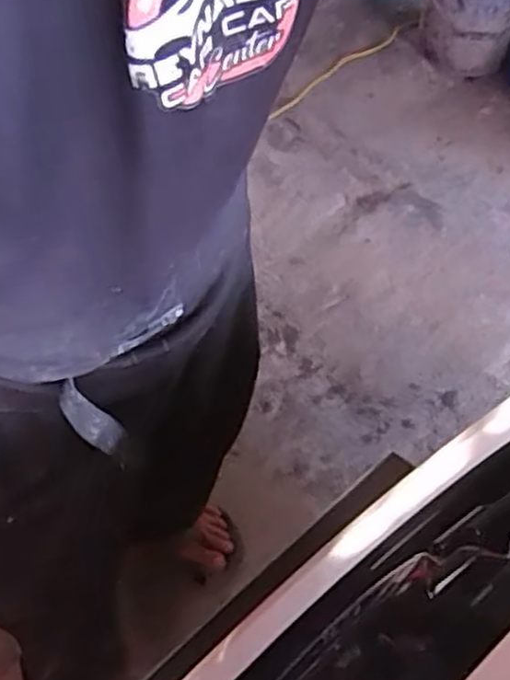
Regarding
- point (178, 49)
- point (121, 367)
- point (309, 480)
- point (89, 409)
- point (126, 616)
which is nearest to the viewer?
point (178, 49)

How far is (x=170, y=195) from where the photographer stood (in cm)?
31.5

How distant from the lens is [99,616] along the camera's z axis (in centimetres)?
100.3

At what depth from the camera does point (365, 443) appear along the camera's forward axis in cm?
133.7

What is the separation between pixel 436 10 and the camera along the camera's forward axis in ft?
5.529

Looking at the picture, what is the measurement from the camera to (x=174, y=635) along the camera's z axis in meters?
1.125

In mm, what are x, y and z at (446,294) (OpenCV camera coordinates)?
(393, -91, 1490)

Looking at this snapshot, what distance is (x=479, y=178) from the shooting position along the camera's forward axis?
5.352ft

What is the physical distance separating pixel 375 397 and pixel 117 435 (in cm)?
89.6

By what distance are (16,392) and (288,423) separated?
2.717 feet

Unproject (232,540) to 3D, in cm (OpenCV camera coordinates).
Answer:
(-3.7, 33.9, 121.8)

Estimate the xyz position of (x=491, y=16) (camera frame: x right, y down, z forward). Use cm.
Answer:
(53.8, -73.5, 167.0)

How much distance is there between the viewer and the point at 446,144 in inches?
66.54

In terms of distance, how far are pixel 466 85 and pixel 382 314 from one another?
692mm

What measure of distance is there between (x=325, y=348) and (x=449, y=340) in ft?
0.803

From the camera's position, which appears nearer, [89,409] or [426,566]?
[426,566]

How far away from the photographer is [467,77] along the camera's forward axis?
5.830 feet

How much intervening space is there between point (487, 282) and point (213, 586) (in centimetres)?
80.9

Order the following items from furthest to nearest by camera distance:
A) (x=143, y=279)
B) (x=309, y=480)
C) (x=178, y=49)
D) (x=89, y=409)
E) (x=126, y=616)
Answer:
1. (x=309, y=480)
2. (x=126, y=616)
3. (x=89, y=409)
4. (x=143, y=279)
5. (x=178, y=49)

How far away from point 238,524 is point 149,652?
0.247 m

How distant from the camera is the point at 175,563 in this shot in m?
1.148

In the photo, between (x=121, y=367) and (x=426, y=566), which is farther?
(x=121, y=367)

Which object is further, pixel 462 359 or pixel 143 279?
pixel 462 359
